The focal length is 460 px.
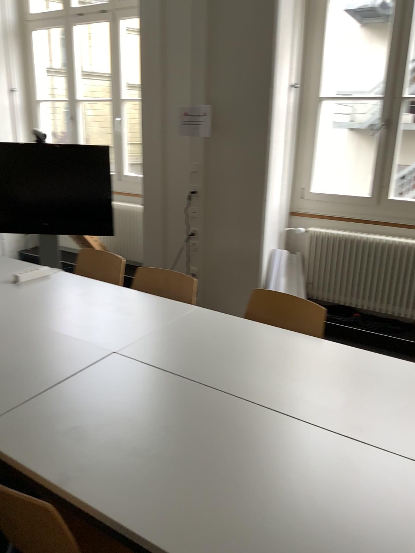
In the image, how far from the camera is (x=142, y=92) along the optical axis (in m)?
3.84

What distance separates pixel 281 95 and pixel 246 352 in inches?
94.8

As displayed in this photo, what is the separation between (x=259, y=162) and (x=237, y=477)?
265 centimetres

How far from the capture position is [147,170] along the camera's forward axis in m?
3.94

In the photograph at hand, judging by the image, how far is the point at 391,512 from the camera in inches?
42.8

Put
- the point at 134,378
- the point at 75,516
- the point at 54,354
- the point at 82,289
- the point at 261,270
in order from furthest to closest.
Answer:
the point at 261,270 > the point at 82,289 > the point at 54,354 > the point at 134,378 > the point at 75,516

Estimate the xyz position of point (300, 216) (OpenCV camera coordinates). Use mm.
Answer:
(798, -463, 3918)

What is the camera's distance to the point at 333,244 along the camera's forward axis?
12.2 feet

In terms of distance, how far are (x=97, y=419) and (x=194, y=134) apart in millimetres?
2633

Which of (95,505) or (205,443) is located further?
(205,443)

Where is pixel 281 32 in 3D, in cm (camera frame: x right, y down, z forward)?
(53, -169, 327)

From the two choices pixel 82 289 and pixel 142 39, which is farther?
pixel 142 39

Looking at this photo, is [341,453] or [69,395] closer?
[341,453]

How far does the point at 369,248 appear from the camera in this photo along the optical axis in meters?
3.59

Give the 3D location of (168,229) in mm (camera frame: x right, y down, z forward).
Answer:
(-332, -362, 4020)

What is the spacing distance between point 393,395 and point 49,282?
6.08 feet

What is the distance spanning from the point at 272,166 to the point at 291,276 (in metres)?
0.94

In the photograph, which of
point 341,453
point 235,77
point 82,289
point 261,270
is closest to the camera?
point 341,453

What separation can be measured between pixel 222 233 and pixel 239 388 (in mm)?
2288

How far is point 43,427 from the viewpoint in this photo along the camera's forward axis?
4.44 ft

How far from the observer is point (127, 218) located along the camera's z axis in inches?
184

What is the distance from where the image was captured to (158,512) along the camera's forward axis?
107cm

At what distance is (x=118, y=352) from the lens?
181 cm
